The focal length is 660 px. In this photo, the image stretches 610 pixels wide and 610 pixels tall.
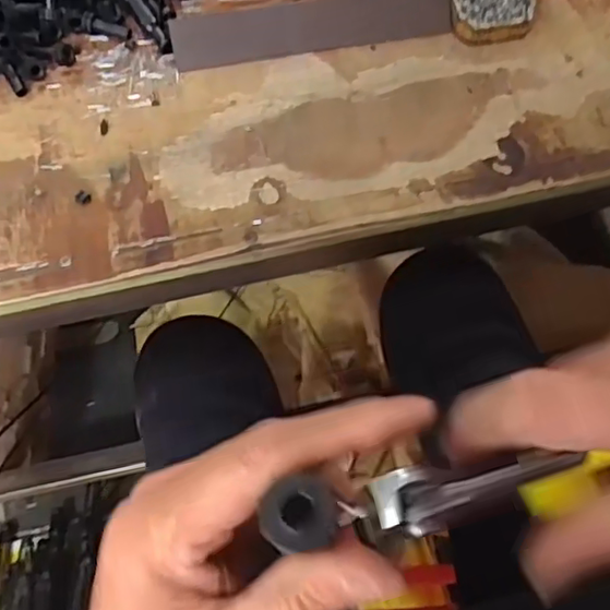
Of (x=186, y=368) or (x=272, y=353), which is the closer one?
(x=186, y=368)

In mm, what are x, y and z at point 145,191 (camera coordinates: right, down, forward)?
(-114, -81, 466)

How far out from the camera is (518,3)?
1.581ft

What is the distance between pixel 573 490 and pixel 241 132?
0.361 meters

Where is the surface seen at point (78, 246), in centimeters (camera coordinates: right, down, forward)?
(-15.6, -4.1, 45.3)

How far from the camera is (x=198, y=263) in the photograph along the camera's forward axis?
44.7cm

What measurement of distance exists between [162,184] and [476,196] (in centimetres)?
22.2

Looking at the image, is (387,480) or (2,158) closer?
(387,480)

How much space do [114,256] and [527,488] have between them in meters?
0.325

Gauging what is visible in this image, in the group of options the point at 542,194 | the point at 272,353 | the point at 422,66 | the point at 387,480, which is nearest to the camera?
the point at 387,480

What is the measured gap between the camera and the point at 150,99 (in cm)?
49.6

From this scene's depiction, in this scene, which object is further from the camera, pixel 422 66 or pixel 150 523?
pixel 422 66

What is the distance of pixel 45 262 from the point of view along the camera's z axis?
1.479 feet

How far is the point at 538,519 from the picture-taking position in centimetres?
20.5

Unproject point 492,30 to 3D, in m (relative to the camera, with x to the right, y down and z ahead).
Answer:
(0.140, -0.205, 0.478)

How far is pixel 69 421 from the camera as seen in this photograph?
1.143 m

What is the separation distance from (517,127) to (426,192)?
8.5 centimetres

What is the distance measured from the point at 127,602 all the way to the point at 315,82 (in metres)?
0.404

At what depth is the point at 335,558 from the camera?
0.570ft

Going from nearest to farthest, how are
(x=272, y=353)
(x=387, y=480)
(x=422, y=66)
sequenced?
1. (x=387, y=480)
2. (x=422, y=66)
3. (x=272, y=353)

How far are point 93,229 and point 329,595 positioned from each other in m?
0.346

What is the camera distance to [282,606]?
0.181 metres

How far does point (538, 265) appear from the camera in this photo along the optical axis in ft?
3.692
